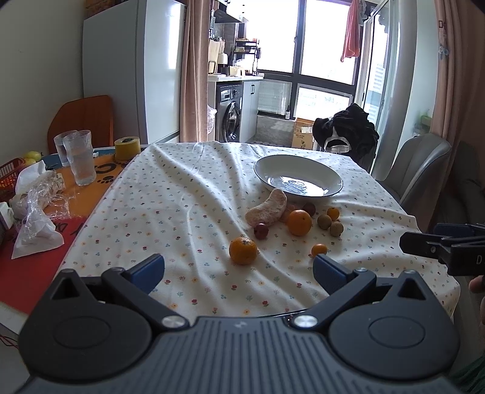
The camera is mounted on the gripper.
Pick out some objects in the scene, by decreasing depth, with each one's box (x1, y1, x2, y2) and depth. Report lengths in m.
- clear plastic bag: [207, 105, 217, 134]; 1.665 m
- orange chair: [47, 95, 114, 154]; 0.979 m
- gray chair: [379, 133, 451, 232]; 0.875 m
- yellow tape roll: [115, 137, 141, 162]; 0.594 m
- white round plate: [254, 155, 343, 197]; 0.555 m
- clear plastic cup: [53, 130, 77, 167]; 0.488 m
- dark red grape: [302, 203, 316, 216]; 0.426 m
- clear plastic cup: [63, 130, 96, 186]; 0.417 m
- orange fruit: [327, 207, 340, 221]; 0.417 m
- brown longan fruit: [317, 214, 332, 230]; 0.392 m
- orange fruit: [286, 209, 312, 236]; 0.364 m
- dark red grape: [254, 223, 269, 240]; 0.360 m
- orange fruit: [311, 244, 328, 257]; 0.330 m
- orange fruit: [229, 237, 258, 265]; 0.307 m

